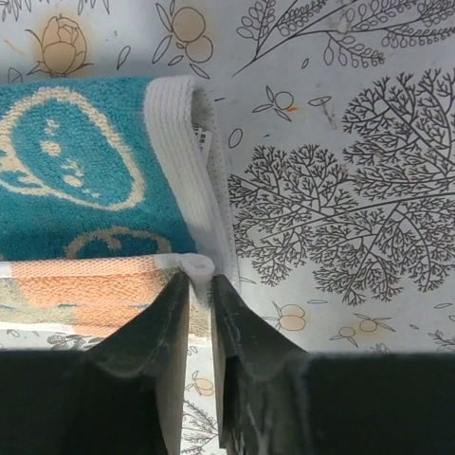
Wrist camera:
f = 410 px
Question: Distance from the end of the fingers to the teal towel @ [12, 172], please.
Answer: 8 cm.

